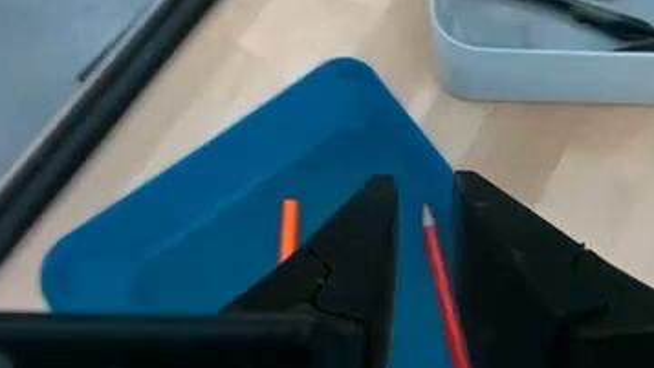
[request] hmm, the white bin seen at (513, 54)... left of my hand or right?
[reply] right
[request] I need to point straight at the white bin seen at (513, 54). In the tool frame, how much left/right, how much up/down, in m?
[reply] right: 0.062 / down: 0.026
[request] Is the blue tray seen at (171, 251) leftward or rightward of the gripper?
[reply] left
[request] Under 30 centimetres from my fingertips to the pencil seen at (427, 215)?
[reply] yes
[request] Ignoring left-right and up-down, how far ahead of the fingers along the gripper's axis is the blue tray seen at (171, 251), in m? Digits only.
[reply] 0.192
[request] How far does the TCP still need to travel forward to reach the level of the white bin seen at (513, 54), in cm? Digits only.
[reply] 19.3
